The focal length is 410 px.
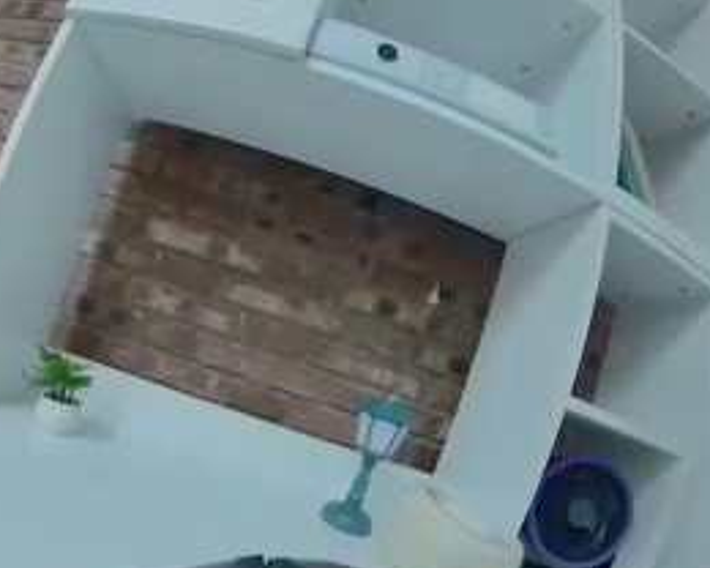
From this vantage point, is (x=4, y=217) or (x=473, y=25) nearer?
(x=4, y=217)

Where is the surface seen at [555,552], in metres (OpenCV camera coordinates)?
(0.291, 0.350, 0.485)

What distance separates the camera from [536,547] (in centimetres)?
48.3

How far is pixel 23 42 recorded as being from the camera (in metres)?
0.670

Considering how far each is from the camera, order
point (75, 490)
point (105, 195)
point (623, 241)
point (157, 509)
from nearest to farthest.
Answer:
point (75, 490), point (157, 509), point (623, 241), point (105, 195)

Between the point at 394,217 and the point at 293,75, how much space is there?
0.374 meters

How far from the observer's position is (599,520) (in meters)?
0.495

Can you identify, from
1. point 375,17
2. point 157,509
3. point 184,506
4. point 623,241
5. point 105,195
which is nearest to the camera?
point 157,509

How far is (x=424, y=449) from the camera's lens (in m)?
0.762

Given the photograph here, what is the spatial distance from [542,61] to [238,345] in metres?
0.753

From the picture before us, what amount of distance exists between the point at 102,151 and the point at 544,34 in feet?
2.491

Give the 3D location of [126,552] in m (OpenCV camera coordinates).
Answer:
(-0.182, 0.223, 0.262)

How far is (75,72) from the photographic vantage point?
1.440ft

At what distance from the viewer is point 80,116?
0.487m

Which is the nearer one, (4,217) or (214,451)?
(4,217)

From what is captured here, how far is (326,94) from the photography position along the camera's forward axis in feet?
1.635

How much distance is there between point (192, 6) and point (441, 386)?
72.0 centimetres

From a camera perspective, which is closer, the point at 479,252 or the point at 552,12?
the point at 552,12

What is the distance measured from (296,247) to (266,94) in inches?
11.42

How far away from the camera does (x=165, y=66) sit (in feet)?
1.633

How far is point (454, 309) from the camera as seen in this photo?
2.644ft

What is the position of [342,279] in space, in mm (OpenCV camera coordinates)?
(-22, -8, 760)

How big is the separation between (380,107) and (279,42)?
0.460 ft
